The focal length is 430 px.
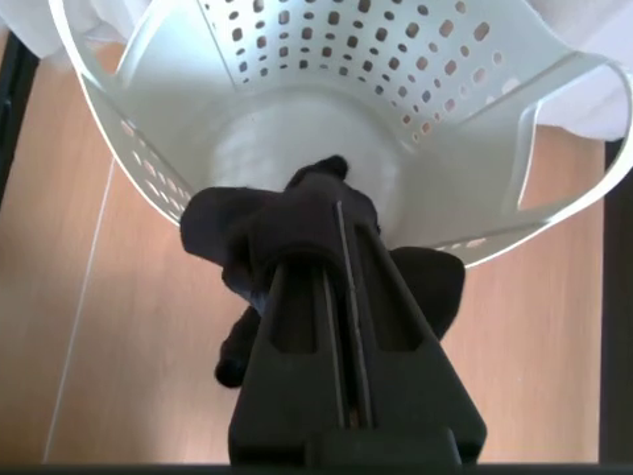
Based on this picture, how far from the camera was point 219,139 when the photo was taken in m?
0.68

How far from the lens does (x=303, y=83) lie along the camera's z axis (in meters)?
0.68

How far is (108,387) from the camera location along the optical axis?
62.1 centimetres

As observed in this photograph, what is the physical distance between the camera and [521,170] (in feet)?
1.43

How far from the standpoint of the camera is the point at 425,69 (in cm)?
57.1

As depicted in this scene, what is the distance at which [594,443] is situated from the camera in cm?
68.2

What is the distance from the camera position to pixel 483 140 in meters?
0.52

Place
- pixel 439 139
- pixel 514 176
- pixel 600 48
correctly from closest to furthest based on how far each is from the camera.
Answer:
pixel 514 176
pixel 600 48
pixel 439 139

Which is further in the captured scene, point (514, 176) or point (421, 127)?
point (421, 127)

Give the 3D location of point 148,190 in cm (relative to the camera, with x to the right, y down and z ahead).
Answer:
(-14.4, -4.0, 36.0)

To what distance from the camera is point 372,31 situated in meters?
0.57

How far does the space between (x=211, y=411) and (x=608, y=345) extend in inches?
24.79

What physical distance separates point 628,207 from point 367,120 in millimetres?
434

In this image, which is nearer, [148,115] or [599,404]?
[148,115]

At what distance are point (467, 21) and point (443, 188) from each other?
0.664 ft

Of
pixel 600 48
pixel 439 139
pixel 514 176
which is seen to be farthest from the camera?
pixel 439 139

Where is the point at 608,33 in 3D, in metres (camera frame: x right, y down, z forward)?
(0.329, -0.230, 0.494)

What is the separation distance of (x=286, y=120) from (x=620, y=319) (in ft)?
2.00

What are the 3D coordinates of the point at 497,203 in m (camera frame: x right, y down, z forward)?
(0.190, -0.035, 0.458)

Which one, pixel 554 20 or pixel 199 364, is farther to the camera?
pixel 199 364

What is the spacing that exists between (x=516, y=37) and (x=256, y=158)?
39.3 cm

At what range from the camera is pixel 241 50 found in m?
0.57

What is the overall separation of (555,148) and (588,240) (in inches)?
6.52
